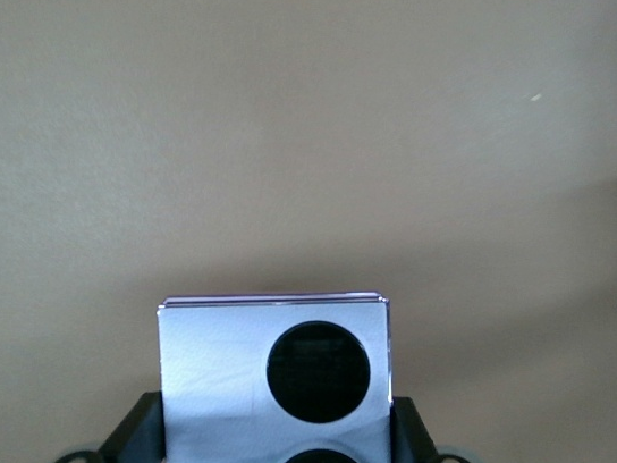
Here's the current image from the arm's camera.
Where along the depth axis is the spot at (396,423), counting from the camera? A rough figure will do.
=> 13cm
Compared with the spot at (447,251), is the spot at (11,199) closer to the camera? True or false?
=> true
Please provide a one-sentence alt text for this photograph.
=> A pale, silvery device with dark circular features stands at the bottom of the frame against a plain beige-grey background.
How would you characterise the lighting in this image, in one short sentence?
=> The lighting is rather dim and uneven, with soft shadows across the plain background.
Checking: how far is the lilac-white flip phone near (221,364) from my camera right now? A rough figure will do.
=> 13cm
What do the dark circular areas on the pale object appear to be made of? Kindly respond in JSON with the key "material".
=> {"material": "glossy glass or plastic"}
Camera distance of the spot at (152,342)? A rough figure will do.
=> 24cm
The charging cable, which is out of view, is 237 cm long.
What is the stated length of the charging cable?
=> 237 cm
